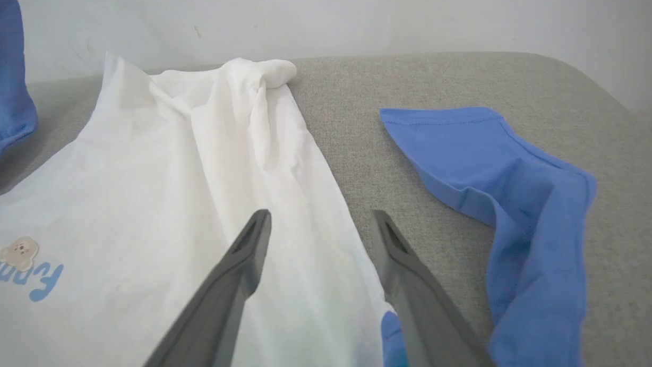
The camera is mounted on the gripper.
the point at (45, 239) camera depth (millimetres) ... 162
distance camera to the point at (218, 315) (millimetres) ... 64
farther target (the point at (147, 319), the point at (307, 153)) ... point at (307, 153)
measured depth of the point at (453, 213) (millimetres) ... 172
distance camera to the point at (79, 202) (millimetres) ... 181
